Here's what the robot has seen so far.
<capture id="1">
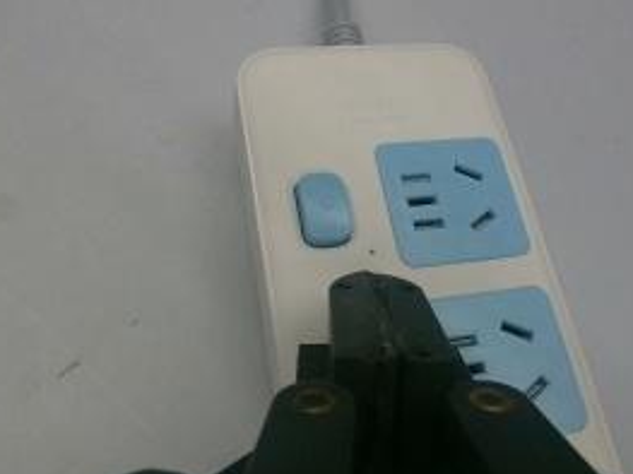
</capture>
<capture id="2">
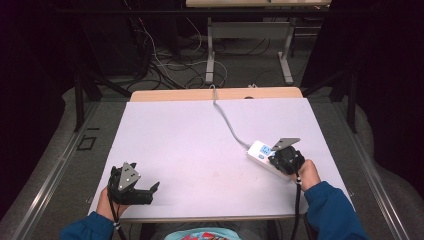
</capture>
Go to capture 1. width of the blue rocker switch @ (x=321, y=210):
12 mm
